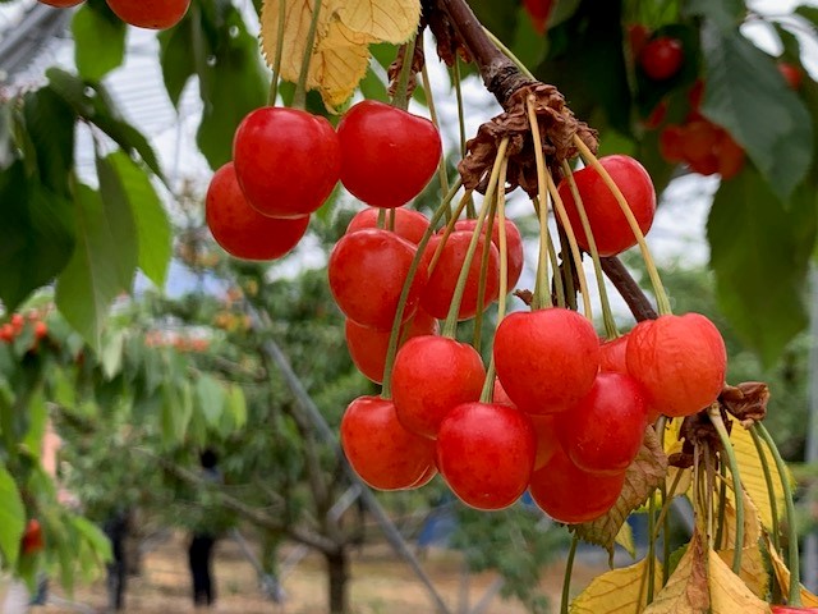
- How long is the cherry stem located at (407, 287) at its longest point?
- 4.9 cm
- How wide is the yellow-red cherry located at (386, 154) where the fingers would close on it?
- 2.3 cm
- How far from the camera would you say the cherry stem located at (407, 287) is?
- 32.4 cm
